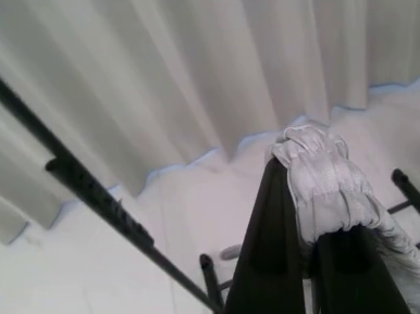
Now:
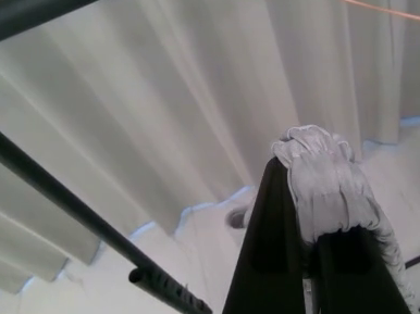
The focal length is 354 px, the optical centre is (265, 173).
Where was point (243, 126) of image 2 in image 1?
[207, 80]
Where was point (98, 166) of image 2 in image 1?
[54, 112]
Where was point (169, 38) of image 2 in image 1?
out of view
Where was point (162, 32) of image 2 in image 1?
out of view
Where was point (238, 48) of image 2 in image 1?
out of view
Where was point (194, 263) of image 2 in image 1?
[156, 224]
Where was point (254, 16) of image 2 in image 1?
out of view
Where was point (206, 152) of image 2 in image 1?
[170, 108]
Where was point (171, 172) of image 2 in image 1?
[135, 129]
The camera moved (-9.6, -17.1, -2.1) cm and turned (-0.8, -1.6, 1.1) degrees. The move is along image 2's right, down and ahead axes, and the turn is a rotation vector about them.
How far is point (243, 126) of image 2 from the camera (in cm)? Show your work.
Same point in image 1: (207, 80)
Lens distortion: small
Corrected for the turn = (207, 80) rotated by (0.8, 1.6, -1.1) degrees = (215, 76)
Parallax in y = 76 − 126 = -50 px
Pixels from centre = 76 − 173 = -97 px
Depth = (focal length × move down − pixels from centre × move ahead) / parallax = (354 × (-17.1) − (-97) × (-2.1)) / (-50) = (-6053.4 − 203.7) / (-50) = -6257.1 / (-50) = 125.1 cm
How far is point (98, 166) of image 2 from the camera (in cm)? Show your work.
Same point in image 1: (54, 112)
Lens distortion: small
Corrected for the turn = (54, 112) rotated by (0.8, 1.6, -1.1) degrees = (66, 112)
Parallax in y = 112 − 166 = -54 px
Pixels from centre = 112 − 173 = -61 px
Depth = (focal length × move down − pixels from centre × move ahead) / parallax = (354 × (-17.1) − (-61) × (-2.1)) / (-54) = (-6053.4 − 128.1) / (-54) = -6181.5 / (-54) = 114.5 cm
